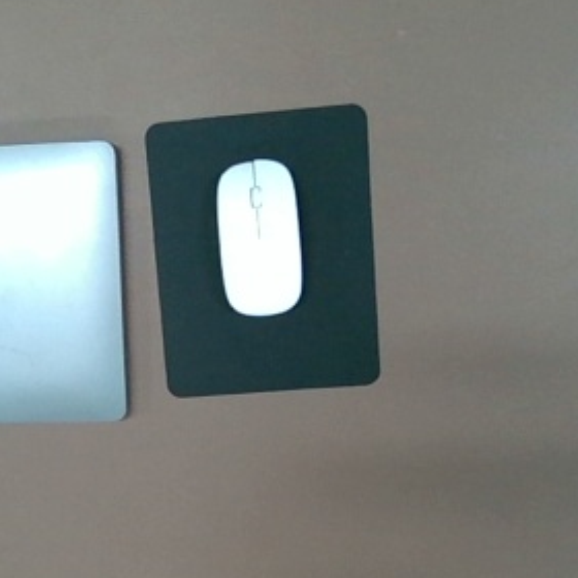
How long is the white mouse at pixel [259, 195] please? Report lengths in inches.
4.5 inches
Grasp planning: width of the white mouse at pixel [259, 195]? Report lengths in inches.
2.3 inches
Depth estimate for the white mouse at pixel [259, 195], please. Report lengths in inches.
22.9 inches
